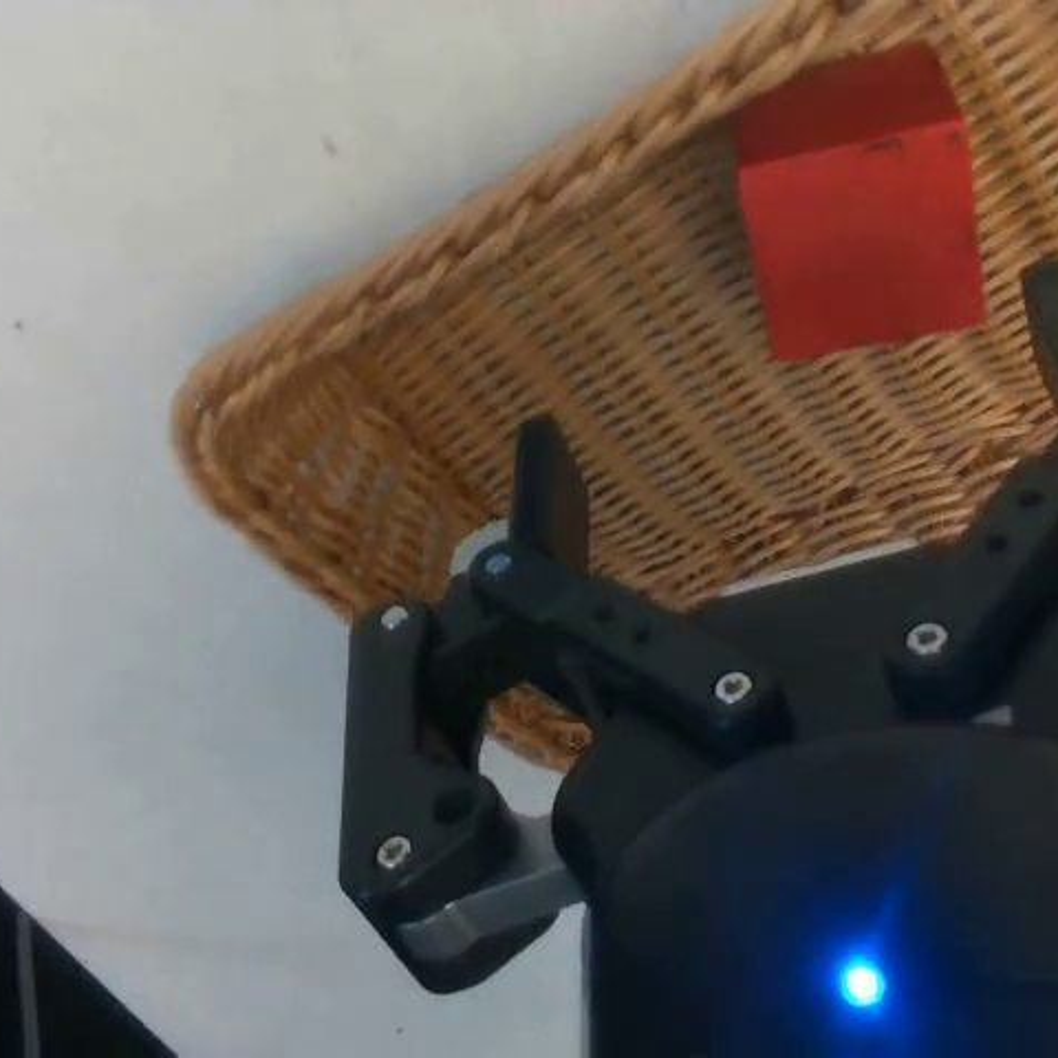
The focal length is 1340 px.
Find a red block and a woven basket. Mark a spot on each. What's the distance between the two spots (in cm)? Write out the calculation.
Red block: at (854, 155), depth ~ 28.6 cm
Woven basket: at (585, 296), depth ~ 36.7 cm
Gap in the image plane ~ 6.0 cm
Depth gap = 36.7 - 28.6 = 8.1 cm
Total distance = sqrt(gap in the image plane**2 + depth gap**2) = sqrt(6.0**2 + 8.1**2) = 10.1 cm
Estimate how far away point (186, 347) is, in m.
0.399
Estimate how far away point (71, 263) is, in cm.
38.2
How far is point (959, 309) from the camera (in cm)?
30.7
